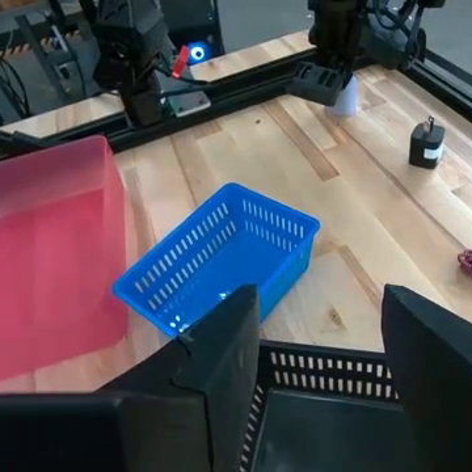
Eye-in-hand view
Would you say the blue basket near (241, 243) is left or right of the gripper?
Left
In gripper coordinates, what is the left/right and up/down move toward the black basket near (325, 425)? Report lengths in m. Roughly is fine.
Right: 0.02 meters / down: 0.18 meters
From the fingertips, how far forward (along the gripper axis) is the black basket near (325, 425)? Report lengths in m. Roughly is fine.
0.14 meters
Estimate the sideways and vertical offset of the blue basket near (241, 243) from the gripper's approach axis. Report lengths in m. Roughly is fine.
Left: 0.06 meters / down: 0.11 meters
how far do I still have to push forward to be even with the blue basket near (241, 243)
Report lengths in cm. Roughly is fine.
31 centimeters
